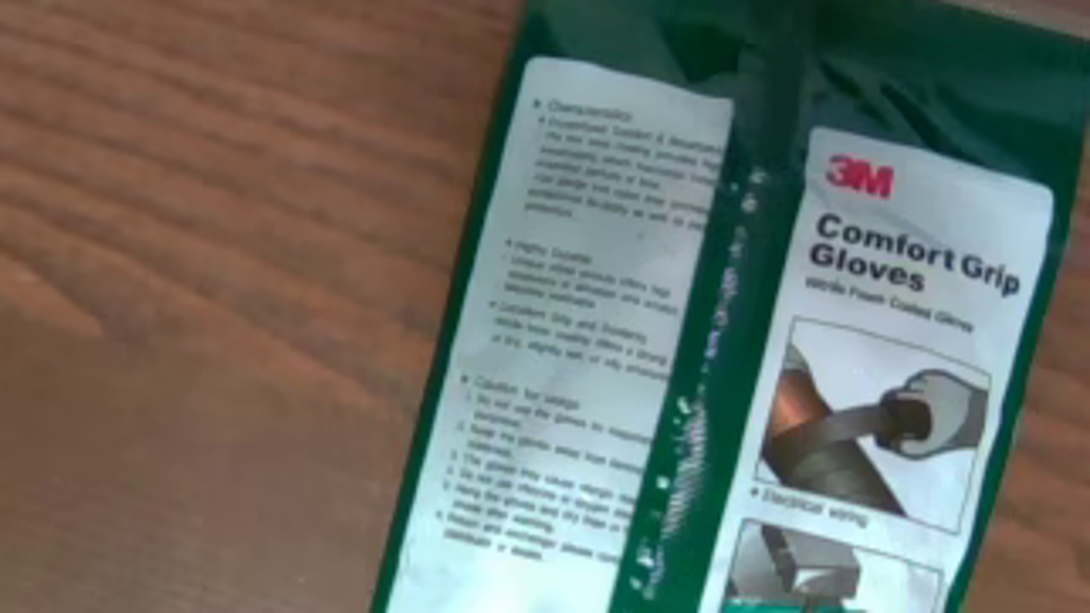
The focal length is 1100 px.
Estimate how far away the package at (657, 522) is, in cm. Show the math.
True size: about 12.9 cm
Endpoints: (412, 465), (962, 593)
Size in pixels = sqrt((962 - 412)^2 + (593 - 465)^2) = 565 px
Depth = focal length * true size / size in pixels = 1100 * 12.9 / 565 = 25.1 cm
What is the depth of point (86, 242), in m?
0.28
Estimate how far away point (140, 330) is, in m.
0.27
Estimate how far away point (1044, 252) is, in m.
0.26
